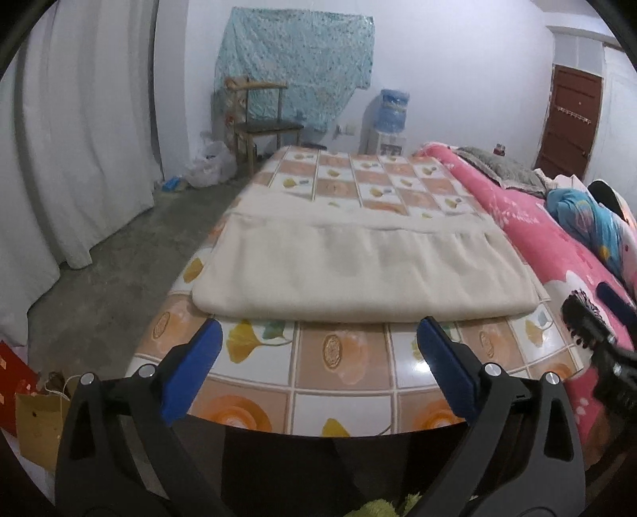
[request] Distance of the bed near <342, 378> from the lens? No need to be exact.
[reply] Close to 214 millimetres.
[request] Pixel <336, 142> is how far from the camera? No need to be exact.
[reply] Pixel <336, 142> sits about 2104 millimetres away.
[request] For this image, determine the depth of pixel <475, 197>. No need to be exact.
[reply] Pixel <475, 197> sits about 588 millimetres away.
[request] Between pixel <308, 396> and pixel <345, 146>, how much farther out is the latter? No need to be exact.
[reply] Pixel <345, 146> is farther by 1936 millimetres.
[request] At what distance from the camera does pixel <168, 347> appear? No need to be exact.
[reply] Pixel <168, 347> sits about 212 millimetres away.
[request] How far into the scene is pixel <319, 351>, counting from the camera? No need to be exact.
[reply] It's about 234 millimetres away.
[request] How far away from the viewer does pixel <428, 105> sit? No need to be exact.
[reply] Roughly 1826 millimetres.
